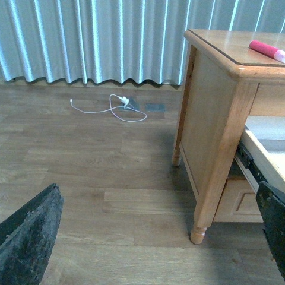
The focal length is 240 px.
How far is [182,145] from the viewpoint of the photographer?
877mm

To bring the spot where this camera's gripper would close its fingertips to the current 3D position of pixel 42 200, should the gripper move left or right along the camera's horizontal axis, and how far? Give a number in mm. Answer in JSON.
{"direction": "left", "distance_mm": 42}

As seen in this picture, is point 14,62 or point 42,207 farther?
point 14,62

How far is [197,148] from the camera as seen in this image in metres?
0.66

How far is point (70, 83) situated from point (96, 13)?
1.678 feet

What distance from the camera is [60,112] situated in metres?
1.33

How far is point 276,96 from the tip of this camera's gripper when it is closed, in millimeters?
396

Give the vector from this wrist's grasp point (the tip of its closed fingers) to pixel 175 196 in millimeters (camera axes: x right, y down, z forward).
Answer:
(110, 170, 737)

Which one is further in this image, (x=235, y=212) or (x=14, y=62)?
(x=14, y=62)

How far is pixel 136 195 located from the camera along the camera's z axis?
0.83 metres

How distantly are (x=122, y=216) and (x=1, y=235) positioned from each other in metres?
0.71

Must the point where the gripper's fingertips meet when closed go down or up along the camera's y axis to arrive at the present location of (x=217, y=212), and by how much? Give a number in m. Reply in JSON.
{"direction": "down", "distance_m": 0.152}

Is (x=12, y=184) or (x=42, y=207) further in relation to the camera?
(x=12, y=184)

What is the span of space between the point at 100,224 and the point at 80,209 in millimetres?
89

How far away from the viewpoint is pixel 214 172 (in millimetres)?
510

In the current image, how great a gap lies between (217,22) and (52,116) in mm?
1114

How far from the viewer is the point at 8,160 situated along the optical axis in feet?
3.09

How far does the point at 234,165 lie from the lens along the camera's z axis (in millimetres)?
504

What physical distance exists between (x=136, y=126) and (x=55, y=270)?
80.7 centimetres

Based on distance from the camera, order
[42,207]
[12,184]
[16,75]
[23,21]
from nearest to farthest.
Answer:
[42,207], [12,184], [23,21], [16,75]

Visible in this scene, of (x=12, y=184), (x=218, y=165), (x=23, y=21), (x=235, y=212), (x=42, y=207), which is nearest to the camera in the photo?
(x=42, y=207)

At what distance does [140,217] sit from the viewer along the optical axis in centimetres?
74.8

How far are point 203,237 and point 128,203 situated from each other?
26.1cm

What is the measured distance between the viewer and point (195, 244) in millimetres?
675

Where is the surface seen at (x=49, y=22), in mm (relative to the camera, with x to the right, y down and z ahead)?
(-574, -734, 1431)

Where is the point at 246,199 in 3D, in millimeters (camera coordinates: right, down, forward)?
(244, 134, 560)

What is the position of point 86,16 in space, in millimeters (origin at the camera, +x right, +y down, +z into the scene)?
(-336, -755, 1408)
